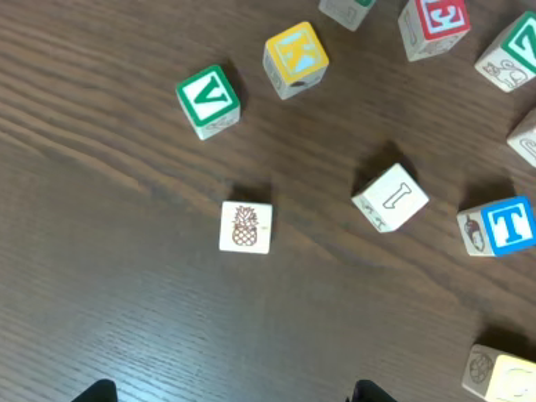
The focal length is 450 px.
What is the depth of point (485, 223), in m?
0.269
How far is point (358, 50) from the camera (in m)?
0.301
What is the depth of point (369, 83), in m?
0.301
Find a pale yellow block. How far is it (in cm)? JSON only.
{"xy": [517, 375], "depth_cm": 26.8}
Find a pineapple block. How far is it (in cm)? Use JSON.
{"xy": [246, 218], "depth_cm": 27.0}
